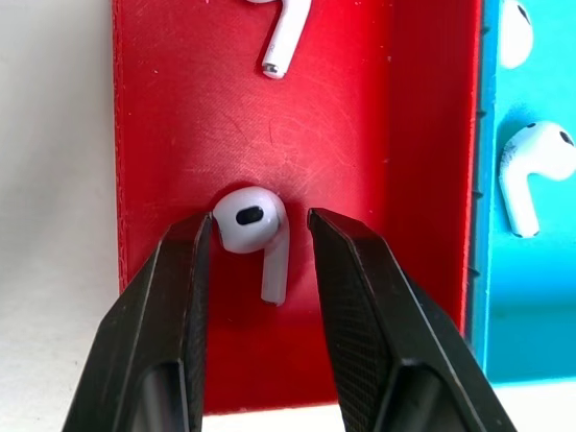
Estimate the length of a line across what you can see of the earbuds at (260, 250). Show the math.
Actual span ≈ 3.3 cm
Opposite edges: (241, 189), (278, 305)
Span in the image = √((278 - 241)² + (305 - 189)²) = 122 px
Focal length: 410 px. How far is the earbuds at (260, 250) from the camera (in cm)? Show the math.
Distance from the camera = focal length × actual span / span in the image = 410 × 3.3 / 122 = 11.1 cm
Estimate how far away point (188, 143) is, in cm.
10.9
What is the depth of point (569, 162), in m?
0.12
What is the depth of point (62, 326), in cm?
11.3
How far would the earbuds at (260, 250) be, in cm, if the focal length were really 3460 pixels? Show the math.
Distance from the camera = focal length × actual span / span in the image = 3460 × 3.3 / 122 = 93.6 cm
